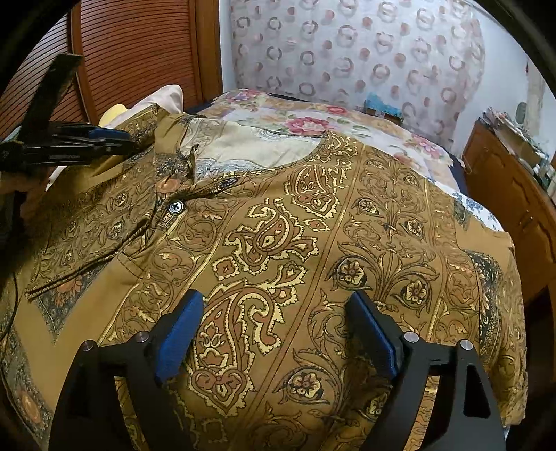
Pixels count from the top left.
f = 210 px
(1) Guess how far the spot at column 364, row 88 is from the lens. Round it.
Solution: 134cm
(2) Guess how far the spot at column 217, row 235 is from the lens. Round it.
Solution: 16cm
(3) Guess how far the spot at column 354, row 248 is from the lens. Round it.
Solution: 14cm
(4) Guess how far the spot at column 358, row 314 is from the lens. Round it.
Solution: 10cm
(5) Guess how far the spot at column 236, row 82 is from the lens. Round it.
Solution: 168cm
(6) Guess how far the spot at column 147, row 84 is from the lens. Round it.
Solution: 68cm
